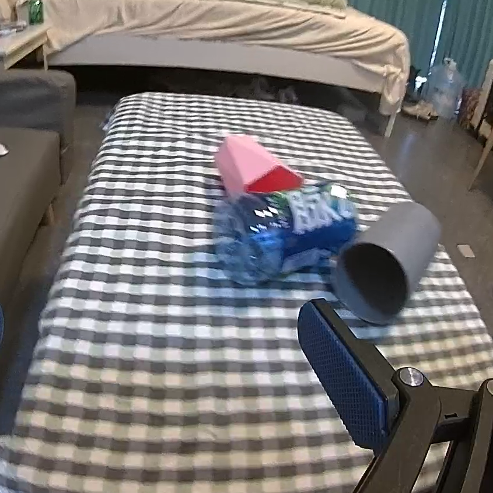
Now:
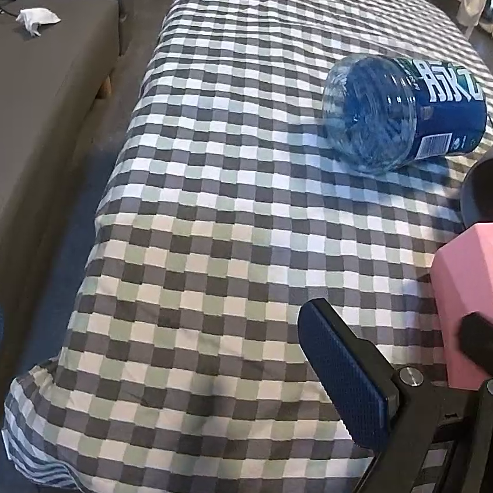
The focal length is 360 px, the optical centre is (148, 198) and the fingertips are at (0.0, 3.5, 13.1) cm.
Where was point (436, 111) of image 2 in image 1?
[300, 239]
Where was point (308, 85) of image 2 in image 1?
[203, 213]
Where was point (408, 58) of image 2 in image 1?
[288, 185]
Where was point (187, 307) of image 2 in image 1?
[106, 379]
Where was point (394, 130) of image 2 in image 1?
[260, 257]
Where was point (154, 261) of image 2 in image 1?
[81, 349]
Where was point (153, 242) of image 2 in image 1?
[80, 337]
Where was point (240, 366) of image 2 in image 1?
[147, 418]
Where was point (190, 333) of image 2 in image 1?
[109, 397]
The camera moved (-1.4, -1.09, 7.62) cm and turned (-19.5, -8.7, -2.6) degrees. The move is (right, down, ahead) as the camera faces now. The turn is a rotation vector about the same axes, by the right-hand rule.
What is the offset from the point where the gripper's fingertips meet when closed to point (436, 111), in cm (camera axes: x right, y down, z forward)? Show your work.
Same point in image 1: (300, 239)
Lens distortion: too large to triangulate
Depth: about 14.5 cm
Right of the camera: about 15.7 cm
Down from the camera: about -4.7 cm
Offset = (right, down, depth) - fingertips = (15.7, -4.7, 14.5) - (0.0, 3.5, 13.1) = (15.7, -8.2, 1.4) cm
Between the fingers? no
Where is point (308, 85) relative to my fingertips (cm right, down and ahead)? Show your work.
Same point in image 1: (203, 213)
Lens distortion: too large to triangulate
Depth: about 24.0 cm
Right of the camera: about 11.9 cm
Down from the camera: about -8.4 cm
Offset = (right, down, depth) - fingertips = (11.9, -8.4, 24.0) - (0.0, 3.5, 13.1) = (11.9, -11.9, 10.9) cm
Between the fingers? no
